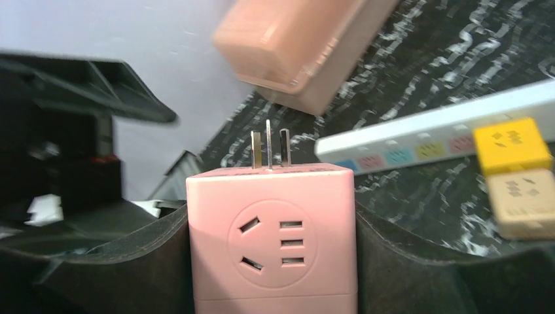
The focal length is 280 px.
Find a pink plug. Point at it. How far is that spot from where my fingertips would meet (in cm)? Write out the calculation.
Where the fingertips would meet: at (274, 196), depth ≈ 14.9 cm
Pink plug: at (272, 212), depth ≈ 9.8 cm
Forward = object depth - fingertip depth = 9.8 - 14.9 = -5.1 cm
Right of the fingertips ≈ 0.0 cm
Down from the fingertips ≈ -0.1 cm
Total distance = √(forward² + right² + down²) = √((-5.1)² + 0.0² + (-0.1)²) = 5.1 cm
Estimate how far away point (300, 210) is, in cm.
9.8
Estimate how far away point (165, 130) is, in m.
0.755
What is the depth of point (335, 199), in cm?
9.9
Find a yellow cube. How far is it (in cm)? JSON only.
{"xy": [511, 146], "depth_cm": 31.1}
